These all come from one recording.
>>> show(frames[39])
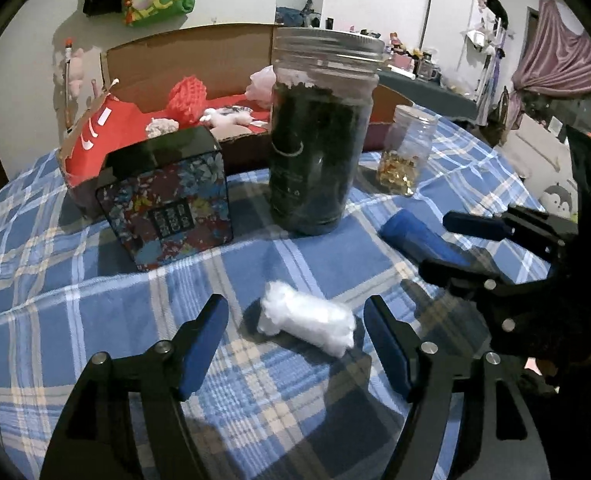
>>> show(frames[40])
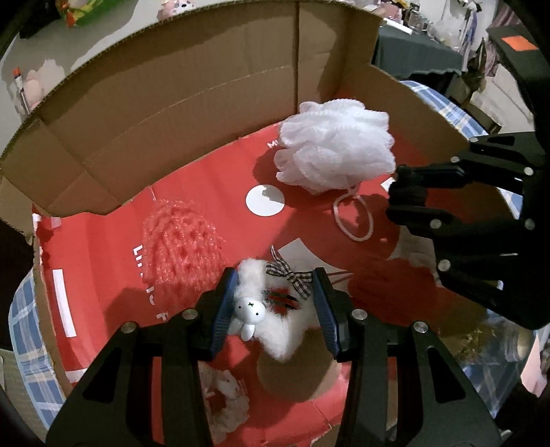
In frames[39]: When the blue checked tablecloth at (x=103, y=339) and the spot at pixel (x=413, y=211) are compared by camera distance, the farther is the spot at pixel (x=413, y=211).
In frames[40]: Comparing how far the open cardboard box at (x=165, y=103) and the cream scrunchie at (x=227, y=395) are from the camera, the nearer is the cream scrunchie.
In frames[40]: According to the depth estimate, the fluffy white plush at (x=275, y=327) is 0.100 meters from the camera.
